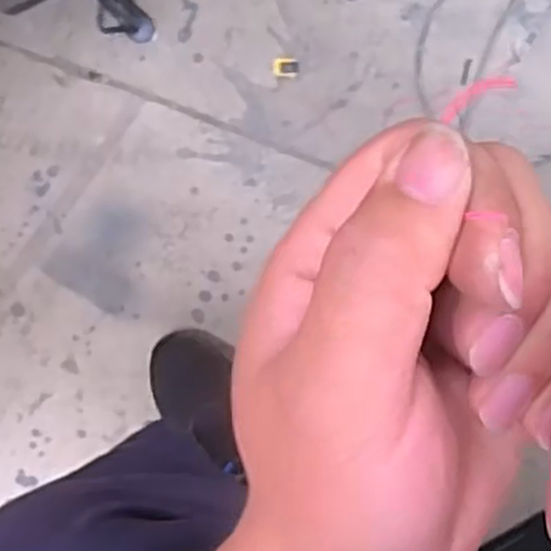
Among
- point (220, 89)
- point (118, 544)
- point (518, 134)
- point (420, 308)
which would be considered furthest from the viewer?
point (220, 89)

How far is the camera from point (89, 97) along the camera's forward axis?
2.694ft

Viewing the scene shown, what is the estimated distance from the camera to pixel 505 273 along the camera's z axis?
142 millimetres

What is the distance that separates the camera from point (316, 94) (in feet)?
2.472

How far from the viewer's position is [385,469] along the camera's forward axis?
0.499 feet

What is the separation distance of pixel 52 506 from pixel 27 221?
0.544 m

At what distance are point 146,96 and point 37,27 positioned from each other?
0.129 meters

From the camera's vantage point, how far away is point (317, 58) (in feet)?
2.463

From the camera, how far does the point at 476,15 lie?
713 mm

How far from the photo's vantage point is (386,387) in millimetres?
149

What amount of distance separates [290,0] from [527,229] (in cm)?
65.2

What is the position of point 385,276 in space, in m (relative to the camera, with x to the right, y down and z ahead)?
(0.020, 0.000, 0.144)

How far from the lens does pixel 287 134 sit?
0.765 meters

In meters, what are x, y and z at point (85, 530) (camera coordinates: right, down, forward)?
(-0.071, 0.097, 0.317)

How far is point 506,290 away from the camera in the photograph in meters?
0.142

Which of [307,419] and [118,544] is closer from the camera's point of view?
[307,419]

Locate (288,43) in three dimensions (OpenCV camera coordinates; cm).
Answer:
(1.3, -22.4, 75.7)

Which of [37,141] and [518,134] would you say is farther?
[37,141]

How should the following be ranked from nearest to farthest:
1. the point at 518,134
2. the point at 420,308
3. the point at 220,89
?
1. the point at 420,308
2. the point at 518,134
3. the point at 220,89

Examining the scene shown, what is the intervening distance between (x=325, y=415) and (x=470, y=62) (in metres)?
0.633

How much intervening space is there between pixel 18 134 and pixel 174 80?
170mm

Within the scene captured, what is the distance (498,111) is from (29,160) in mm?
471

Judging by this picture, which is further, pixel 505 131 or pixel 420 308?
pixel 505 131
